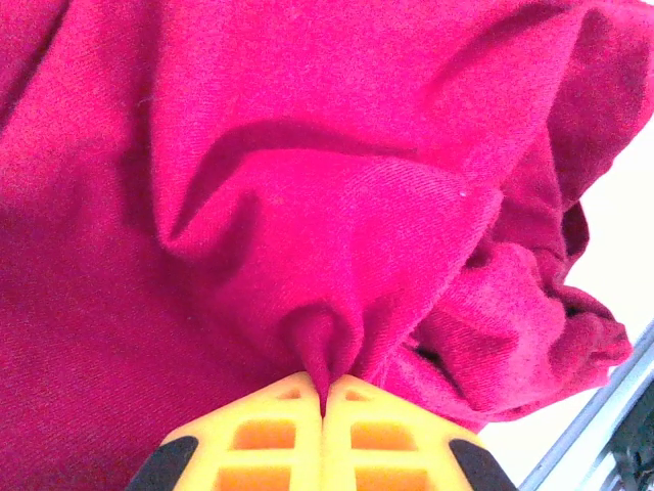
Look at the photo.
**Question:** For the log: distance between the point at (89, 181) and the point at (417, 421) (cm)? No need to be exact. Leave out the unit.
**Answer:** 9

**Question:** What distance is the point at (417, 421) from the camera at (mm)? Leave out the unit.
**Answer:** 69

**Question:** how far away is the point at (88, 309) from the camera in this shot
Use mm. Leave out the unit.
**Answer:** 93

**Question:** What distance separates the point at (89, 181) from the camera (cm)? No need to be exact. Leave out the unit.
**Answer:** 9

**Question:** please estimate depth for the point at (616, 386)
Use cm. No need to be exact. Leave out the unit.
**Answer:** 28

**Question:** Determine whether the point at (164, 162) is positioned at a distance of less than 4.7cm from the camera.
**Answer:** No.

